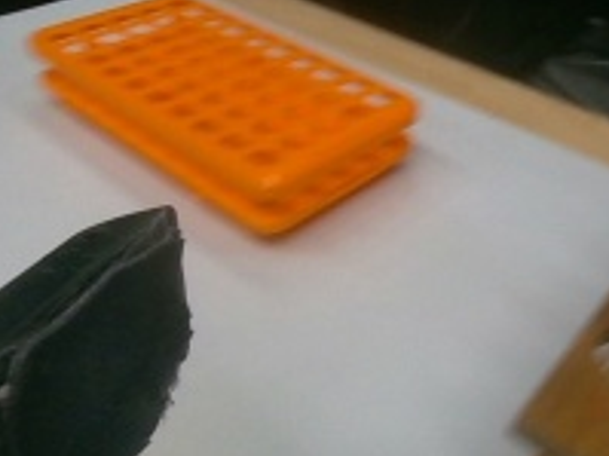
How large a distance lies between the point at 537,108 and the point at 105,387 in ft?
1.661

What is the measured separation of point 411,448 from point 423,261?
0.369 ft

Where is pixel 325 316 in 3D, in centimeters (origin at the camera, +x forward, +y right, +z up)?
(32.7, 1.1, -4.3)

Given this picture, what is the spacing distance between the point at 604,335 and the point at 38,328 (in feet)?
0.586

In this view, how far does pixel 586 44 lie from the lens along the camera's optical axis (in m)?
2.050

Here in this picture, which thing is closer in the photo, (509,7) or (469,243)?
(469,243)

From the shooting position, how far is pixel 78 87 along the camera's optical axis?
1.475 feet

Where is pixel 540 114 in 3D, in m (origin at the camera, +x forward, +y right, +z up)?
(0.512, 0.190, 0.092)

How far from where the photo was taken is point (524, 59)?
1.834 m

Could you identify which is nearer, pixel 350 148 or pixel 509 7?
pixel 350 148

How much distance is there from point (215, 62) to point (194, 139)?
0.292ft

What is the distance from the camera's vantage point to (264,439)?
0.909 feet

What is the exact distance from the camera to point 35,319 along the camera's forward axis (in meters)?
0.069

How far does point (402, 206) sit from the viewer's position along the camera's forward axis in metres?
0.392

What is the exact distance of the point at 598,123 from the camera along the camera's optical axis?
499 mm

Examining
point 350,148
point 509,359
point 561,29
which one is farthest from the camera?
point 561,29

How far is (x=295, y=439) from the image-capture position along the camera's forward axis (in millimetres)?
276

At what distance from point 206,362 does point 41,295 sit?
24.2cm

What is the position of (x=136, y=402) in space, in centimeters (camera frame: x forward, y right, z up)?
(8.1, -1.8, -2.0)

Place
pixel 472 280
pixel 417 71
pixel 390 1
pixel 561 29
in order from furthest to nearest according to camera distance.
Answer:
pixel 561 29 > pixel 390 1 > pixel 417 71 > pixel 472 280

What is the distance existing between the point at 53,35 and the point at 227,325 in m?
0.260

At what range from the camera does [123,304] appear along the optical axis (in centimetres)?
7.9
